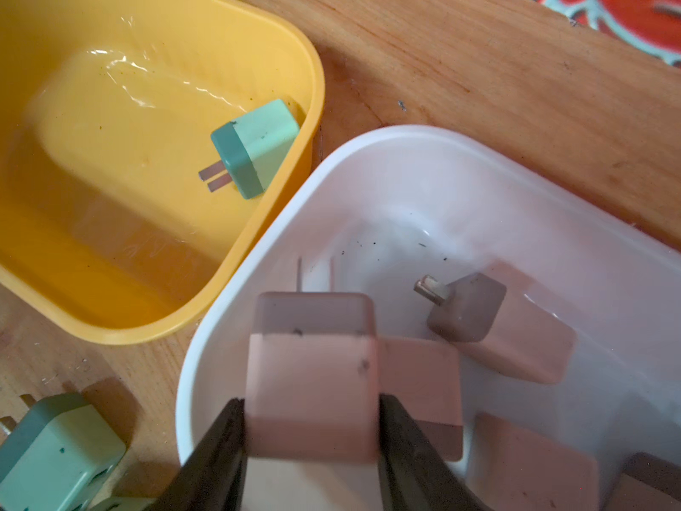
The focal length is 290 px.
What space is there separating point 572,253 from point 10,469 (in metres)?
0.273

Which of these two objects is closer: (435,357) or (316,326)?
(316,326)

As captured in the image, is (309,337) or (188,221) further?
(188,221)

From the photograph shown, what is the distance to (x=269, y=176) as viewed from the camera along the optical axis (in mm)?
169

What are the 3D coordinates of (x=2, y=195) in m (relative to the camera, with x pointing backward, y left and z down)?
(-0.174, 0.236, -0.039)

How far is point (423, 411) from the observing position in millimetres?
131

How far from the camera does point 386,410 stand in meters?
0.087

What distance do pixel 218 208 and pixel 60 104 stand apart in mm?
163

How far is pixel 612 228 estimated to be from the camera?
11.5 centimetres

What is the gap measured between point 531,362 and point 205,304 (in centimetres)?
13.3

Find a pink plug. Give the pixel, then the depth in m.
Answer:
(311,376), 0.078 m

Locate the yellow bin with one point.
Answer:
(88, 176)

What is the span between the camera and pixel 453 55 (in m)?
0.221

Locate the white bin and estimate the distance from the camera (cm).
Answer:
(354,199), 15.5 cm

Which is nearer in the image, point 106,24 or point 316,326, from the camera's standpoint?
point 316,326

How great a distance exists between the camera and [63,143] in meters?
0.194

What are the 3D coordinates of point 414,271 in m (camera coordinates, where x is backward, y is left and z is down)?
(-0.174, -0.042, 0.008)

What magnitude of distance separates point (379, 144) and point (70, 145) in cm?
23.2

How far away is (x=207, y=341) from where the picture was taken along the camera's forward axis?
0.338 ft

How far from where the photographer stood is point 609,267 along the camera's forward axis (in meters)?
0.127
